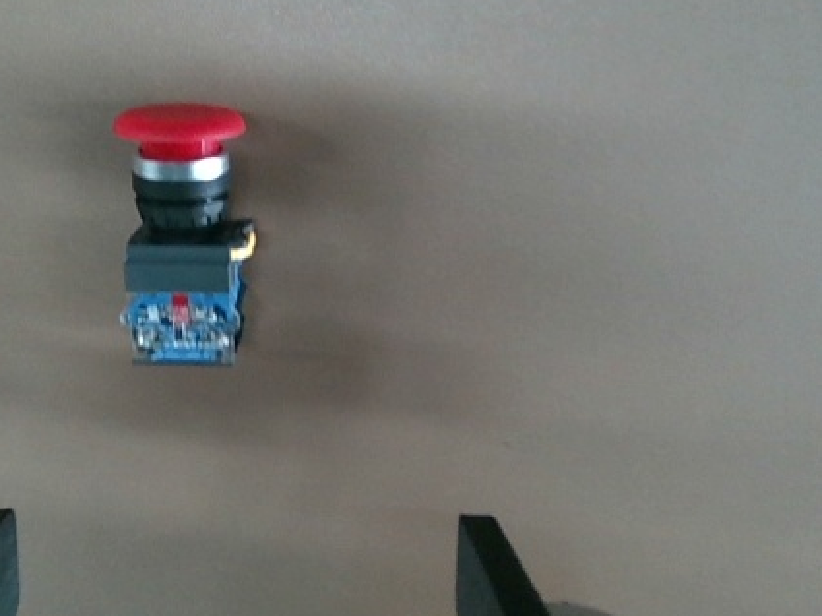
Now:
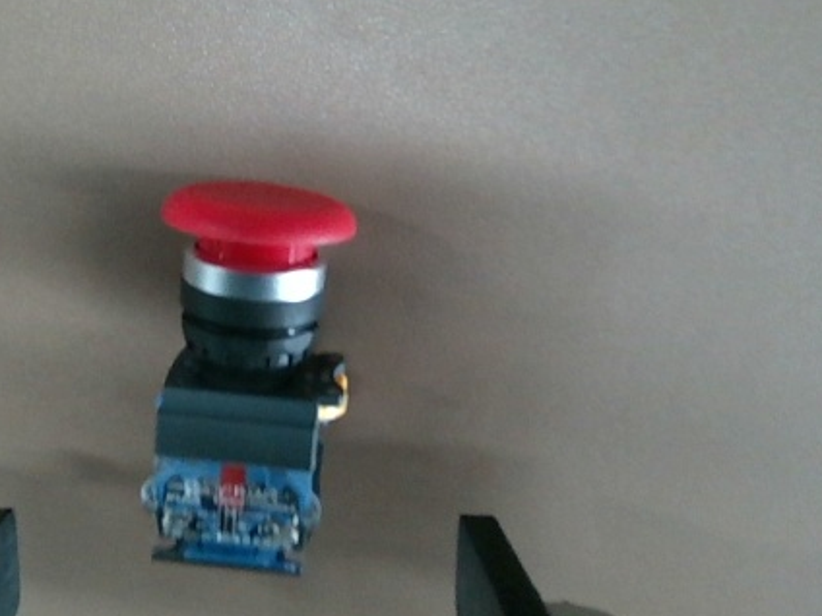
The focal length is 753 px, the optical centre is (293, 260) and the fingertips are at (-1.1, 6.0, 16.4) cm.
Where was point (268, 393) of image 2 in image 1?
[197, 243]
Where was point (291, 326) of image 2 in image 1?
[208, 196]
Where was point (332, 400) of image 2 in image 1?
[241, 244]
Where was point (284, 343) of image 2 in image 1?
[203, 209]
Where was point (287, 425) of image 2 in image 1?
[212, 264]
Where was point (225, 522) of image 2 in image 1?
[178, 332]
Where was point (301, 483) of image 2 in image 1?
[225, 302]
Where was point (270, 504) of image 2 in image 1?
[206, 318]
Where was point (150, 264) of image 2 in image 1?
[112, 165]
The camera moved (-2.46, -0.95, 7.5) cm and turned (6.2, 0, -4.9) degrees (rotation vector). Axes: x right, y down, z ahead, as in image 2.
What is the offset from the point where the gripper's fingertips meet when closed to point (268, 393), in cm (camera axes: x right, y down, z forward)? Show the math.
In image 1: (197, 243)
Lens distortion: small
With the camera's turn undone = (197, 243) rotated by (-6.2, 0, 4.9) degrees = (195, 316)
Parallax in y = 316 − 393 = -77 px
Pixels from centre = 316 − 260 = 56 px
Depth = (focal length × move down − pixels from centre × move ahead) / parallax = (753 × (-0.95) − 56 × 7.5) / (-77) = (-715.35 − 420) / (-77) = -1135.35 / (-77) = 14.7 cm
Right of the camera = (x − centre x) × depth / focal length = (268 − 293) × 14.7 / 753 = -0.5 cm
Down from the camera = (y − centre y) × depth / focal length = (393 − 260) × 14.7 / 753 = 2.6 cm
Offset = (right, down, depth) − fingertips = (-0.5, 2.6, 14.7) − (-1.1, 6.0, 16.4) = (0.6, -3.4, -1.7) cm
Would closing now pinch that exact spot? no
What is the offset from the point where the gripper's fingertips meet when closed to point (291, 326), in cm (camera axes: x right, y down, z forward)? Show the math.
In image 1: (208, 196)
Lens distortion: small
With the camera's turn undone = (208, 196) rotated by (-6.2, 0, 4.9) degrees = (211, 271)
Parallax in x = 211 − 291 = -80 px
Pixels from centre = 211 − 293 = -82 px
Depth = (focal length × move right − pixels from centre × move ahead) / parallax = (753 × (-2.46) − (-82) × 7.5) / (-80) = (-1852.38 − (-615)) / (-80) = -1237.38 / (-80) = 15.5 cm
Right of the camera = (x − centre x) × depth / focal length = (291 − 293) × 15.5 / 753 = 0.0 cm
Down from the camera = (y − centre y) × depth / focal length = (326 − 260) × 15.5 / 753 = 1.4 cm
Offset = (right, down, depth) − fingertips = (0.0, 1.4, 15.5) − (-1.1, 6.0, 16.4) = (1.1, -4.6, -0.9) cm
Would closing now pinch that exact spot? no
